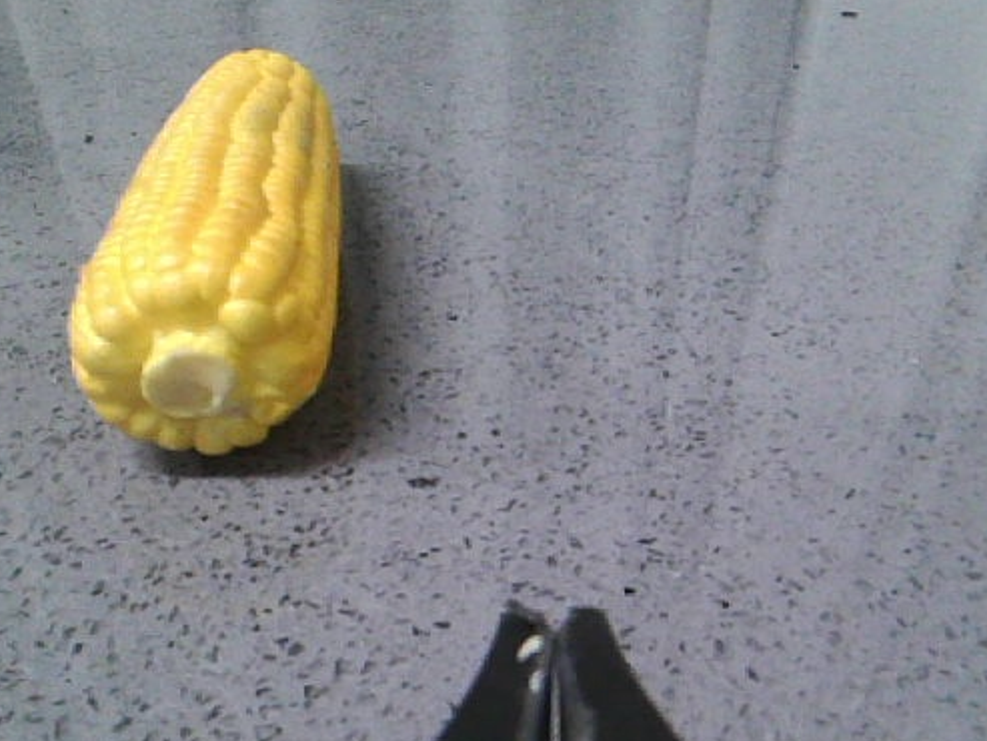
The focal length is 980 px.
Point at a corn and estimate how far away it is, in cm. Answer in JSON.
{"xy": [215, 243], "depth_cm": 18.7}
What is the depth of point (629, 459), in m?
0.215
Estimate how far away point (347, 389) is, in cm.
23.1
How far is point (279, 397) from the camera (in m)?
0.193
